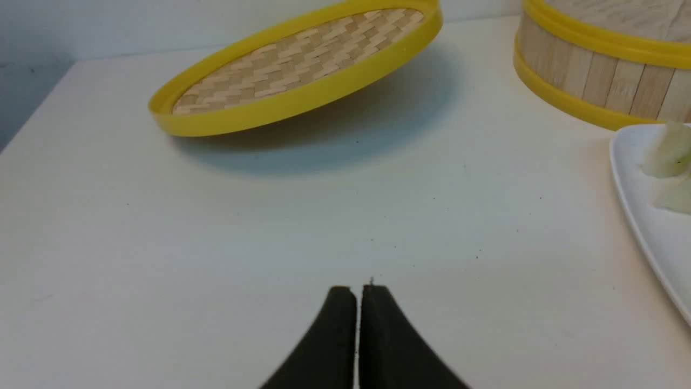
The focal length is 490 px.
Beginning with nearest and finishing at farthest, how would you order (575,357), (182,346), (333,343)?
(333,343) < (575,357) < (182,346)

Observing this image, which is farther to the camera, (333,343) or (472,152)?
(472,152)

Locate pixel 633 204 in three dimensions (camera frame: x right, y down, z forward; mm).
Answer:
(174, 2, 298)

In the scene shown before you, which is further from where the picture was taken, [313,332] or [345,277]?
[345,277]

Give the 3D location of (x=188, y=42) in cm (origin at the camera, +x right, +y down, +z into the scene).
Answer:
(-17.9, -17.7, 55.0)

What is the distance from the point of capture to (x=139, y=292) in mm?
294

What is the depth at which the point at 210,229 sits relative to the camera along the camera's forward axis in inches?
12.95

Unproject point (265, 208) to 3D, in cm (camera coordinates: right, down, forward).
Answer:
(-5.7, 0.6, 34.0)

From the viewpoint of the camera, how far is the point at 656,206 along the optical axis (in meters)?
0.30

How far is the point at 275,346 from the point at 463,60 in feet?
1.11

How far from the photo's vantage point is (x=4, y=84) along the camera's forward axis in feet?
1.86

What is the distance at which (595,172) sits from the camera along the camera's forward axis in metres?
0.34

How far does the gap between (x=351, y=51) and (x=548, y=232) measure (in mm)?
225

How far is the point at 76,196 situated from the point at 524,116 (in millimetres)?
355

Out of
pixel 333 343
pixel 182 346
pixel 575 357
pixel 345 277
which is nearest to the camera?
pixel 333 343

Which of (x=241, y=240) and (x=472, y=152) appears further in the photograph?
(x=472, y=152)

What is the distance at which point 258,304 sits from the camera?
0.28 metres

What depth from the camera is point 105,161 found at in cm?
39.9

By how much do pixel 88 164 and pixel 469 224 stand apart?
1.001 ft

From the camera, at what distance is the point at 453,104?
421 millimetres

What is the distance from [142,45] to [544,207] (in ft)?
1.51

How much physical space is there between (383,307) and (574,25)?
33.9cm

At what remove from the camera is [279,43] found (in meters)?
0.50
